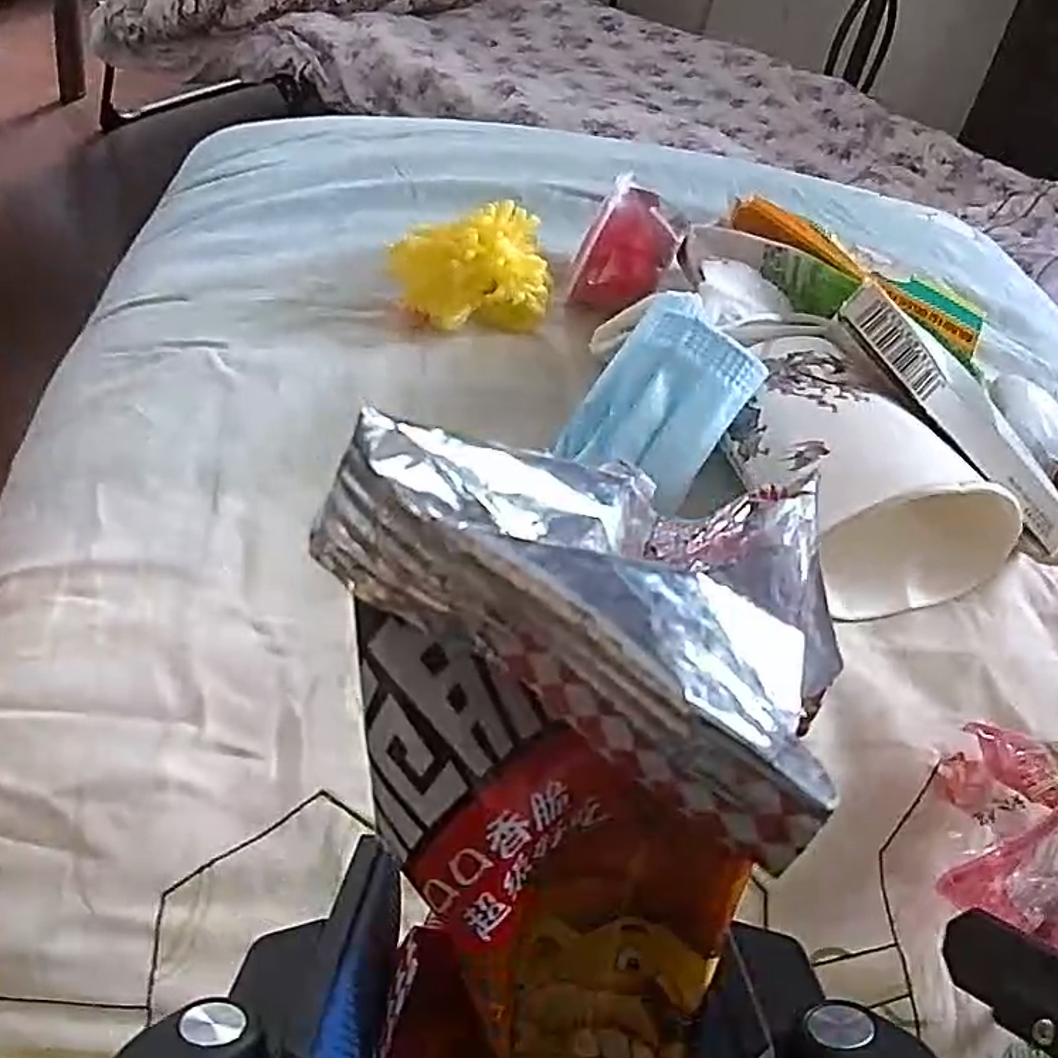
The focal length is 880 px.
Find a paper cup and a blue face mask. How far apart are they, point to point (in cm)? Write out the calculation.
Paper cup: pixel (916, 531), depth: about 22.6 cm
Blue face mask: pixel (680, 377), depth: about 22.6 cm
Offset across the image: about 7.8 cm
Depth offset = 22.6 - 22.6 = 0.0 cm
Straight-line distance = sqrt(offset across the image^2 + depth offset^2) = sqrt(7.8^2 + 0.0^2) = 7.8 cm
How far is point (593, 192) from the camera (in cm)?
36.1
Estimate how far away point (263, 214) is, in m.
0.321
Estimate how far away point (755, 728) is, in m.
0.078
